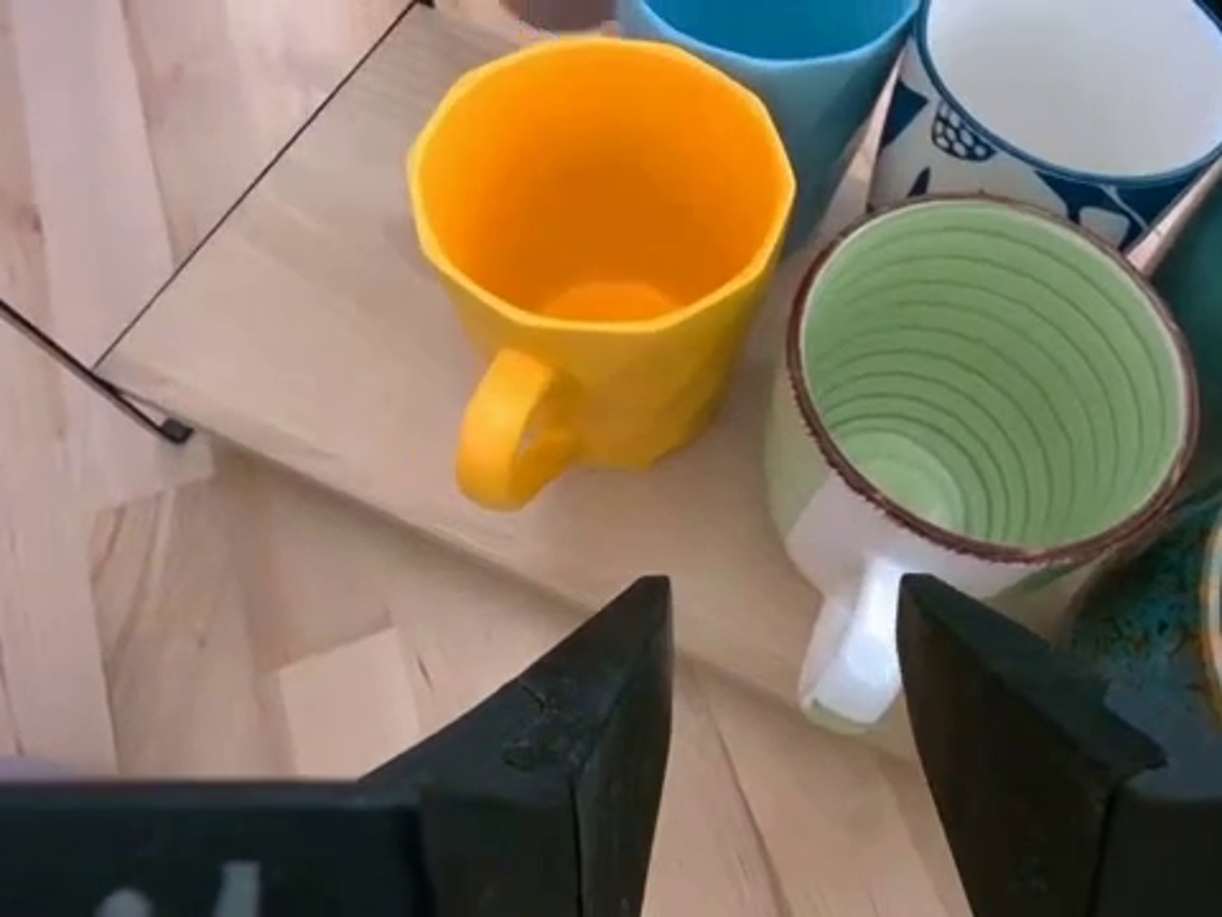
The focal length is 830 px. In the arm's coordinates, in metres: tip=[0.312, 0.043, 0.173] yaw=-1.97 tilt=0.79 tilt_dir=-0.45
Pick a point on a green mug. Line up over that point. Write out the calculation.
Green mug: at (978, 408)
Going straight down, the gripper lands at: (718, 748)
Error right in the image: about 0.070 m
Error up in the image: about 0.085 m
Image right, in the arm's axes = (cos(yaw), sin(yaw)) = (cos(-1.97), sin(-1.97)) = (-0.389, -0.921)
Image up, in the arm's axes = (-sin(yaw), cos(yaw)) = (0.921, -0.389)
Move = error right * image right + error up * image up = 0.070 * (-0.389, -0.921) + 0.085 * (0.921, -0.389) = (0.051, -0.098) m
New position = tip + move = (0.312, 0.043) + (0.051, -0.098) = (0.363, -0.055) m
Distance to move = sqrt(0.051^2 + (-0.098)^2) = 0.110 m
Already lined up (within 0.02 m)? 0.110 >= 0.02, so no
